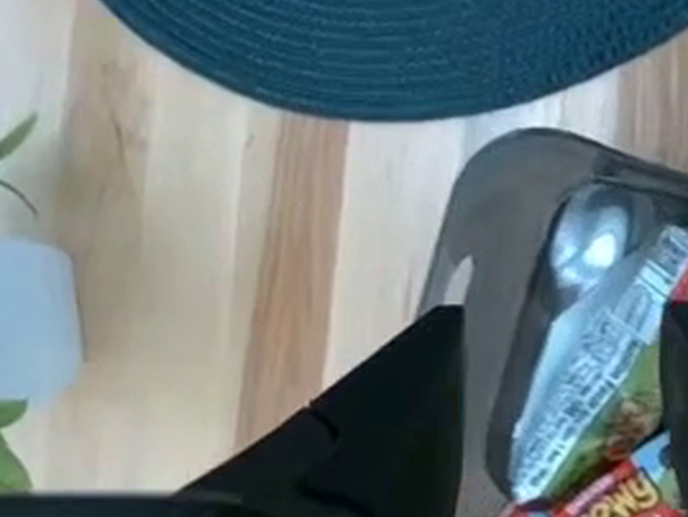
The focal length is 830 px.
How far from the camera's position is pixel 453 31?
0.943 ft

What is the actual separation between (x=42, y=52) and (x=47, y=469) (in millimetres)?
175

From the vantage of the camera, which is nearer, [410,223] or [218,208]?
[410,223]

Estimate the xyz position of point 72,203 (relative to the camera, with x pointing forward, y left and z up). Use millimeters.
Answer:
(367, 110, 24)

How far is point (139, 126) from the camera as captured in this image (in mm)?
350

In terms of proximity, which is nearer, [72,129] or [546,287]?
[546,287]

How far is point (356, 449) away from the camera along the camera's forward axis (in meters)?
0.069

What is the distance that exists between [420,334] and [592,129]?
19.7 cm

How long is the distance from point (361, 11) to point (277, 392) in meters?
0.147

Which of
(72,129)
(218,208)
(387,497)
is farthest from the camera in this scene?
(72,129)

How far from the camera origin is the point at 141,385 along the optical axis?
14.06 inches

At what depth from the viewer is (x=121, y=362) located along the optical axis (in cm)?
36.1

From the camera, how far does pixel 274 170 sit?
0.323 metres

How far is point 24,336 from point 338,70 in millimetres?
152

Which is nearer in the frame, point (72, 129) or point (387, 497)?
point (387, 497)

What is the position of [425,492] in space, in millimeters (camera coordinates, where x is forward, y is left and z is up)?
(78, -8, -22)

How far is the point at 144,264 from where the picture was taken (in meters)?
0.353

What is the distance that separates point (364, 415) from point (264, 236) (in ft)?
0.838

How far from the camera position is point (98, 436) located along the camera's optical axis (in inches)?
14.49

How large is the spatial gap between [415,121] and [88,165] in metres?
0.145

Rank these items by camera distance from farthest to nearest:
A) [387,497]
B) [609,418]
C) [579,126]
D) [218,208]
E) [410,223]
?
[218,208]
[410,223]
[579,126]
[609,418]
[387,497]

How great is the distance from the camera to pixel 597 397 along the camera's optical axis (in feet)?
0.800

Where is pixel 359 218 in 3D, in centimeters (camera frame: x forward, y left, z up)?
(30.9, -0.7, 1.5)
